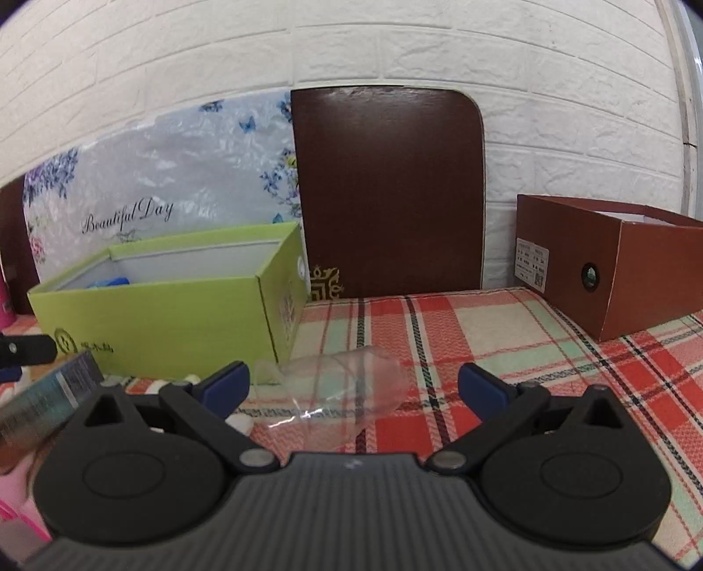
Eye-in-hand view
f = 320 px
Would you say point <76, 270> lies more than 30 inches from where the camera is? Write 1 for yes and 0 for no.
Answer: 0
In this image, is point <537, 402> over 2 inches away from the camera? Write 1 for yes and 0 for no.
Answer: 1
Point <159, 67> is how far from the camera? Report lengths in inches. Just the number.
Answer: 12.0
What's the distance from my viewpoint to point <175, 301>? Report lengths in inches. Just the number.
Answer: 8.2
